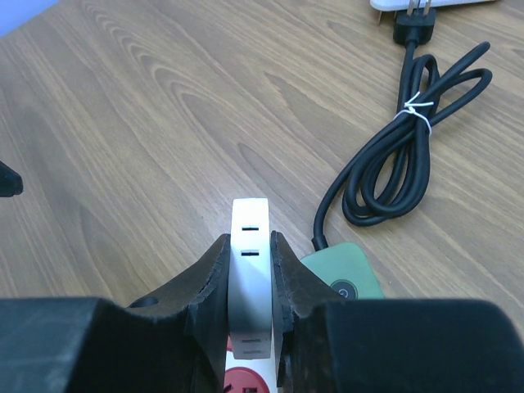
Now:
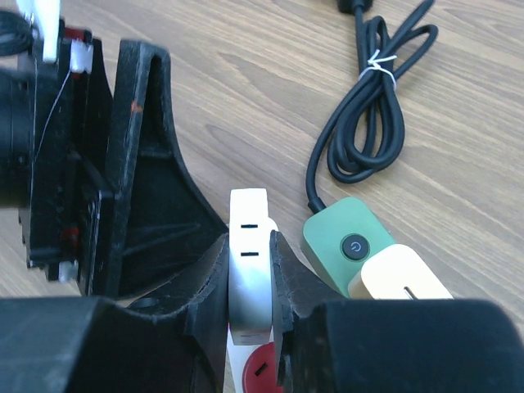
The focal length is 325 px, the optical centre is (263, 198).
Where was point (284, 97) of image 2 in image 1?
[317, 126]
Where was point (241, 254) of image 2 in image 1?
moved
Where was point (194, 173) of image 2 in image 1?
[218, 188]
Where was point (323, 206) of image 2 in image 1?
[325, 245]
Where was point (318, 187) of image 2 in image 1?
[327, 224]
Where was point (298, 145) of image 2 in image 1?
[320, 177]
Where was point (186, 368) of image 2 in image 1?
on the gripper
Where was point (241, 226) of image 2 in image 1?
moved
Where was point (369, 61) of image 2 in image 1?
[406, 104]
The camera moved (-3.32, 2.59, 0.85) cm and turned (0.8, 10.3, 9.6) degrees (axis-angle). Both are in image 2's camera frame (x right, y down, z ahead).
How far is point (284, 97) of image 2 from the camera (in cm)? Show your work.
In image 1: (317, 126)
Lens distortion: small
Corrected for the turn = (317, 126) rotated by (-0.8, -10.3, -9.6) degrees = (246, 128)
Parallax in x = 246 - 284 = -38 px
Pixels from centre = 246 - 263 = -17 px
Depth = (focal length × move right - pixels from centre × move ahead) / parallax = (325 × (-3.32) - (-17) × 0.85) / (-38) = (-1079 - (-14.45)) / (-38) = -1064.55 / (-38) = 28.0 cm
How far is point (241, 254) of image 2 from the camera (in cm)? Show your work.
In image 1: it moved, so can't triangulate
Estimated depth ≈ 12.8 cm
